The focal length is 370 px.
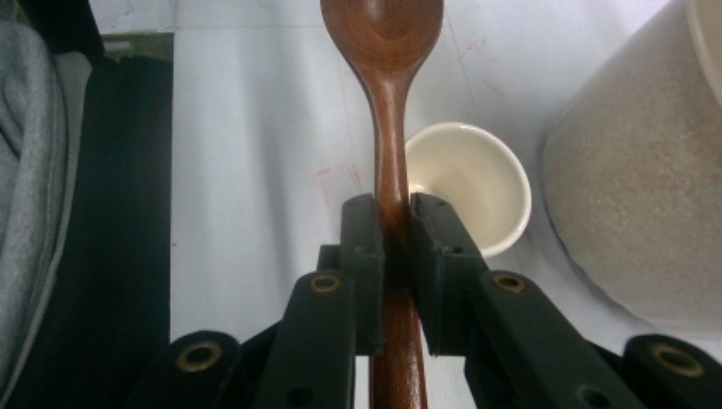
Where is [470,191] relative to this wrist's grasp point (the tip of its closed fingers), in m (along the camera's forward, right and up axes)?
(0.087, 0.051, 0.013)

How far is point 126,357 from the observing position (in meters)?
0.255

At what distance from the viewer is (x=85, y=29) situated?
390 mm

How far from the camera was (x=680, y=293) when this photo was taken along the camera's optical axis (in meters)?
0.166

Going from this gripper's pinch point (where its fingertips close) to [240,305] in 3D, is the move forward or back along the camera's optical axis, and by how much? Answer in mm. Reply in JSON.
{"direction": "forward", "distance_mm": 84}

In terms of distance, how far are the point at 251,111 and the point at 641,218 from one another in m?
0.217

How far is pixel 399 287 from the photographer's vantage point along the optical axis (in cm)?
9.2

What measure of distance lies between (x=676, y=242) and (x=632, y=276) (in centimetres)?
3.6

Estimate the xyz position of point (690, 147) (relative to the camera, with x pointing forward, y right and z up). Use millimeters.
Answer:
(135, 122, 21)

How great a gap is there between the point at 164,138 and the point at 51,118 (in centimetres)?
7.4

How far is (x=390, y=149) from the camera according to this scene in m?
0.103

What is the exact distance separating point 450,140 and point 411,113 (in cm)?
8.4

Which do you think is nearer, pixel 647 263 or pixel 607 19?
pixel 647 263

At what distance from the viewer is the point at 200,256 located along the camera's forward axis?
0.202m

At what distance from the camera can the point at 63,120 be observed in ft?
0.917

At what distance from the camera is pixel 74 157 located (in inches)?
10.91

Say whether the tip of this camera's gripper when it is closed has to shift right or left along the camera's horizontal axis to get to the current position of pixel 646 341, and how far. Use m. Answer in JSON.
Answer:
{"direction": "right", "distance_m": 0.036}

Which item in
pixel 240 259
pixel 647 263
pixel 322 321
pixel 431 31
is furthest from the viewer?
pixel 240 259

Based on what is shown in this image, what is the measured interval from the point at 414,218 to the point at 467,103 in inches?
7.77

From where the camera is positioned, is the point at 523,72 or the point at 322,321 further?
the point at 523,72

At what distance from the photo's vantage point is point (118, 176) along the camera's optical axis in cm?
28.0

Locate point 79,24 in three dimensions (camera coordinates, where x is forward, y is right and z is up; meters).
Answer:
(0.382, -0.292, 0.186)

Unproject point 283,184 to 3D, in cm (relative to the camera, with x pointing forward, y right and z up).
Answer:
(22.3, -4.6, 1.1)

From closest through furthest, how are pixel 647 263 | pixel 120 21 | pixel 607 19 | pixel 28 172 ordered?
pixel 647 263
pixel 28 172
pixel 607 19
pixel 120 21

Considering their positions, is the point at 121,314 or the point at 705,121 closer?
the point at 705,121

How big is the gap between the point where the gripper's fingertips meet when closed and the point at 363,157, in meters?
0.130

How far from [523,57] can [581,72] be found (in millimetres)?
49
